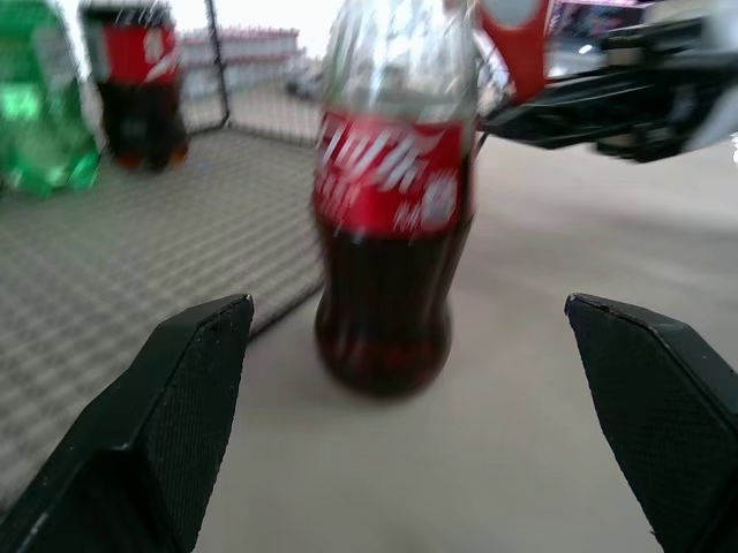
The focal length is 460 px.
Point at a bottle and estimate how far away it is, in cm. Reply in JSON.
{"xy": [393, 202], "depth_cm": 14.2}
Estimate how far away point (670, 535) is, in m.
0.067
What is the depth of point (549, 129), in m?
0.206
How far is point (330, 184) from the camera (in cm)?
14.8
